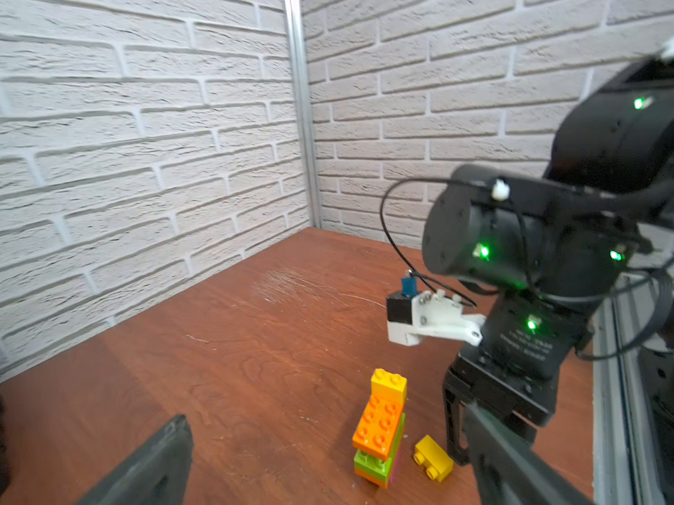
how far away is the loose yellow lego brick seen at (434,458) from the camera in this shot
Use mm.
275 mm
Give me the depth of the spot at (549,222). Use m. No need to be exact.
0.19 m
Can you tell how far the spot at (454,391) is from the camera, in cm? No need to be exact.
24 cm
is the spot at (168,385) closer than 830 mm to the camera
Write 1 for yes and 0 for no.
1
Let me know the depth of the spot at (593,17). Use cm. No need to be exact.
45 cm
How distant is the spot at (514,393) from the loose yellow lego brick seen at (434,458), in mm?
123 mm
